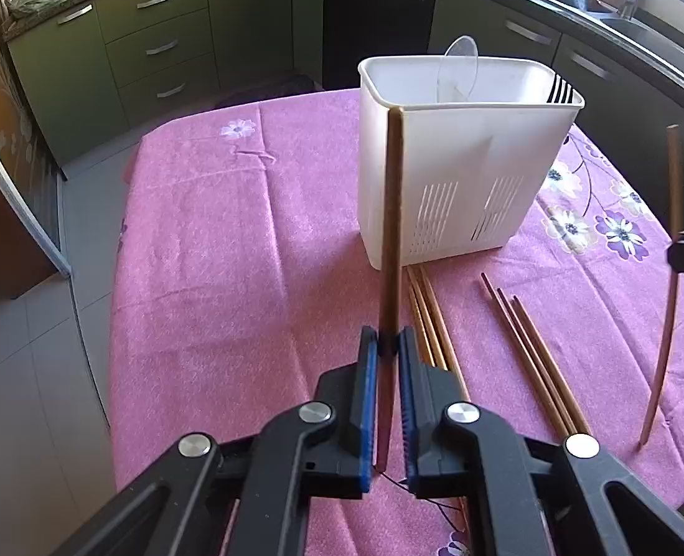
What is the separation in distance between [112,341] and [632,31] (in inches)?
51.88

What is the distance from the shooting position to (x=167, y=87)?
1438 millimetres

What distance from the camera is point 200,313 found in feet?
0.953

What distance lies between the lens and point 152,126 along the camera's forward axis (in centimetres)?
154.3

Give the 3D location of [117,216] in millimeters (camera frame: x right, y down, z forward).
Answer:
(-887, -216, 1308)

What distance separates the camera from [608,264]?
12.33 inches

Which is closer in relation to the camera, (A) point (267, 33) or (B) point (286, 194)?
(B) point (286, 194)

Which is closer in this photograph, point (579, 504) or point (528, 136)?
point (579, 504)

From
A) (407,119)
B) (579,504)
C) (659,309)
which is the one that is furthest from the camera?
(659,309)

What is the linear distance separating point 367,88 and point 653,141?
0.735m

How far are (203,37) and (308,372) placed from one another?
164.5 cm

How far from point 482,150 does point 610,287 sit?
20.9cm

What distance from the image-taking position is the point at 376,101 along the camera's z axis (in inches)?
7.19

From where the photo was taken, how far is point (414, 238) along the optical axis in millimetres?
279

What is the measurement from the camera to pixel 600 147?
67.6 cm

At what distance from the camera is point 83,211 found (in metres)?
1.325

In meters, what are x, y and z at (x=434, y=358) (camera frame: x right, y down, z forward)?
(0.066, 0.059, 0.267)
